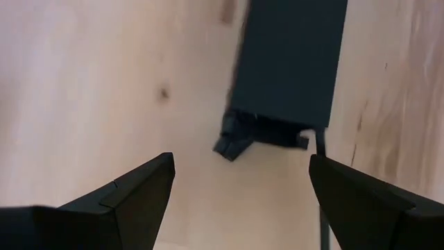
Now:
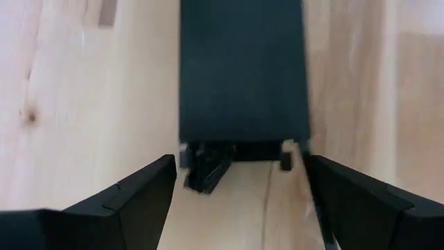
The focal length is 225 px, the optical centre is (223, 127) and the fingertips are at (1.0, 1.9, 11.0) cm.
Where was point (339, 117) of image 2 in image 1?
[413, 115]
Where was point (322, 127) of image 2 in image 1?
[398, 122]
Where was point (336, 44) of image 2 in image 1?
[413, 55]
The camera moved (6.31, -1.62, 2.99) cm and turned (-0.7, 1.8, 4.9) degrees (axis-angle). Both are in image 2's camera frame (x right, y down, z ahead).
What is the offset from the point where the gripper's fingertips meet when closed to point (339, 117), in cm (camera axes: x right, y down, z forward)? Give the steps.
In image 1: (413, 115)
Lens distortion: small
Without the rotation = (413, 115) rotated by (0.7, -1.8, -4.9) degrees = (400, 97)
Parallax in x = 400 − 339 = 61 px
Pixels from centre = 400 − 223 = 177 px
Depth = (focal length × move right − pixels from centre × move ahead) / parallax = (225 × 6.31 − 177 × 2.99) / 61 = (1419.75 − 529.23) / 61 = 890.52 / 61 = 14.6 cm
Right of the camera = (x − centre x) × depth / focal length = (339 − 223) × 14.6 / 225 = 7.5 cm
Down from the camera = (y − centre y) × depth / focal length = (117 − 127) × 14.6 / 225 = -0.6 cm
Offset = (right, down, depth) − fingertips = (7.5, -0.6, 14.6) − (1.0, 1.9, 11.0) = (6.5, -2.5, 3.6) cm
Between the fingers? no
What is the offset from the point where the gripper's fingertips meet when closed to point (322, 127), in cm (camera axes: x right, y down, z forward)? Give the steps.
In image 1: (398, 122)
Lens distortion: small
Without the rotation = (398, 122) rotated by (0.7, -1.8, -4.9) degrees = (386, 105)
Parallax in x = 386 − 322 = 64 px
Pixels from centre = 386 − 223 = 163 px
Depth = (focal length × move right − pixels from centre × move ahead) / parallax = (225 × 6.31 − 163 × 2.99) / 64 = (1419.75 − 487.37) / 64 = 932.38 / 64 = 14.6 cm
Right of the camera = (x − centre x) × depth / focal length = (322 − 223) × 14.6 / 225 = 6.4 cm
Down from the camera = (y − centre y) × depth / focal length = (127 − 127) × 14.6 / 225 = 0.0 cm
Offset = (right, down, depth) − fingertips = (6.4, 0.0, 14.6) − (1.0, 1.9, 11.0) = (5.4, -1.9, 3.6) cm
Between the fingers? no
